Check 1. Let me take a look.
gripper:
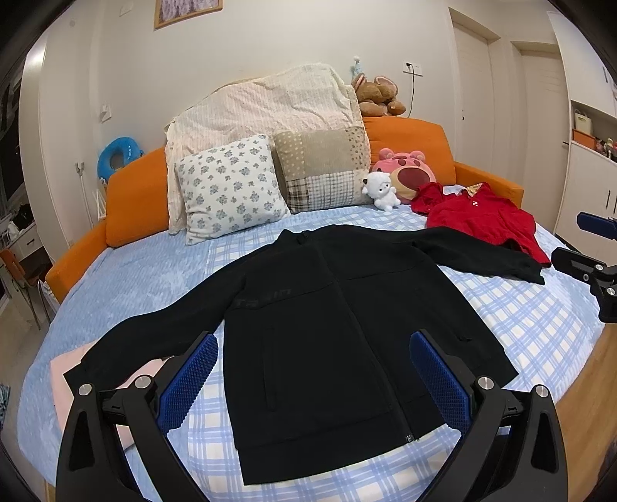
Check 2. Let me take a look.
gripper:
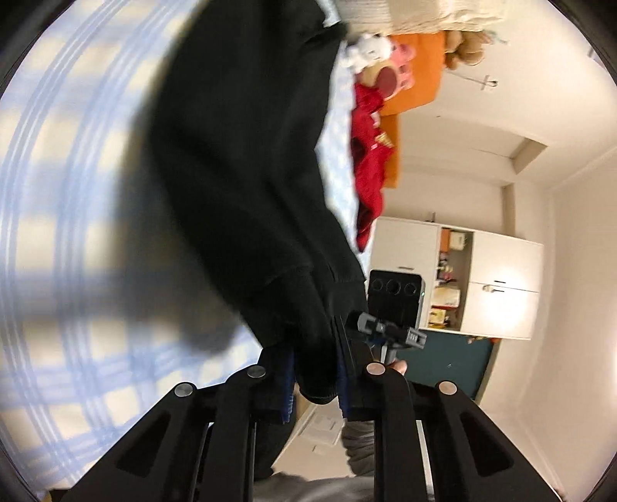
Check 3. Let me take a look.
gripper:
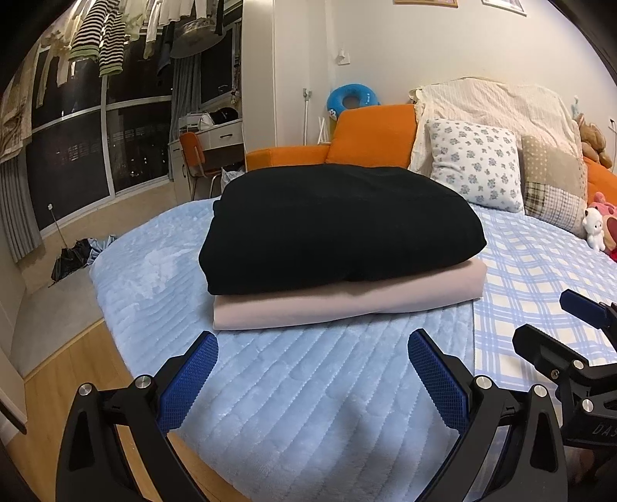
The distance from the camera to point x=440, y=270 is 22.1cm.
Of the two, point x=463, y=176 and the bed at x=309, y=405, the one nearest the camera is the bed at x=309, y=405.
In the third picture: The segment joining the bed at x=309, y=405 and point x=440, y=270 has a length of 17.9cm.
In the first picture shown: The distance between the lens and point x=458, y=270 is 55.6cm.
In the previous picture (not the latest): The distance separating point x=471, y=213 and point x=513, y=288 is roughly 89.8cm.
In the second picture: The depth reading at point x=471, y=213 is 202.8cm.
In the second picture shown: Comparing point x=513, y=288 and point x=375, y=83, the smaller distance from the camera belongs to point x=375, y=83.
